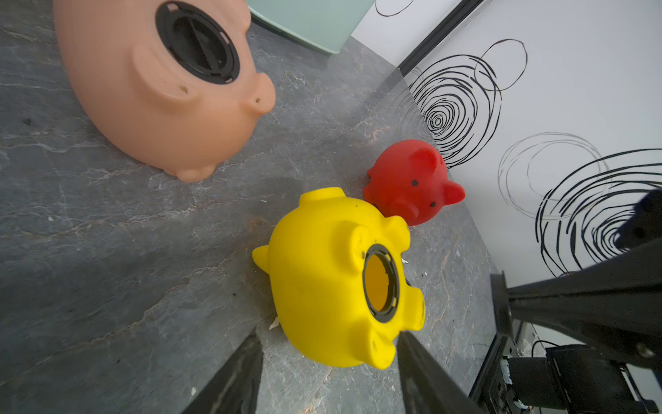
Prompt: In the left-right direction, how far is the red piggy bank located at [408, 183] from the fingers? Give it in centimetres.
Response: Right 9.7 cm.

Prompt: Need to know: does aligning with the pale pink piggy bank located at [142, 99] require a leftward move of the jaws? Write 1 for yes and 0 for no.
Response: 1

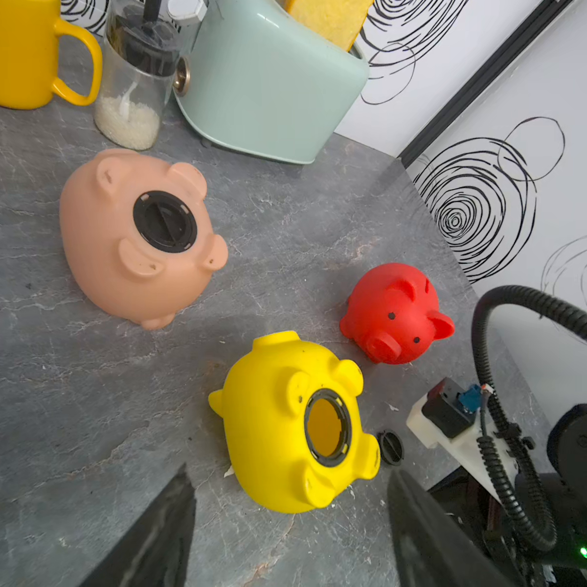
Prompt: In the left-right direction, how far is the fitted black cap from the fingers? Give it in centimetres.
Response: Left 8.6 cm.

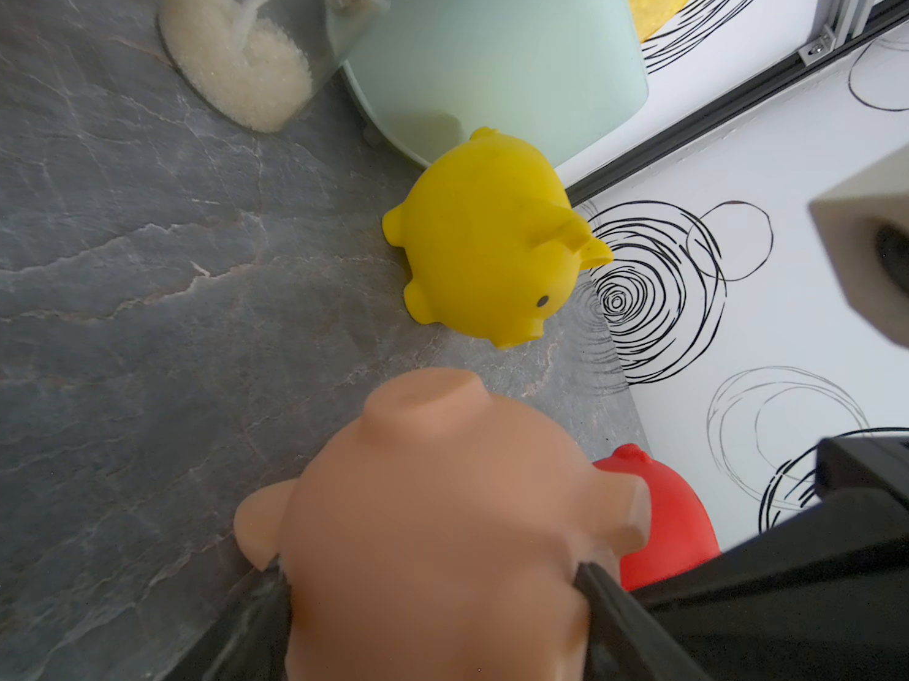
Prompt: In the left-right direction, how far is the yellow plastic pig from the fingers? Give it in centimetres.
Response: Right 2.8 cm.

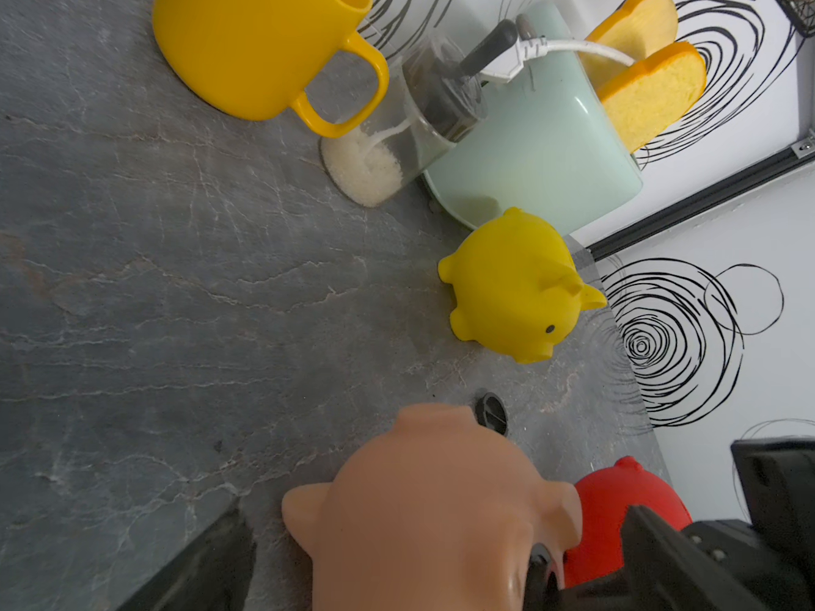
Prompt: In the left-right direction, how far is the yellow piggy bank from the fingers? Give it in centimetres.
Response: Right 5.9 cm.

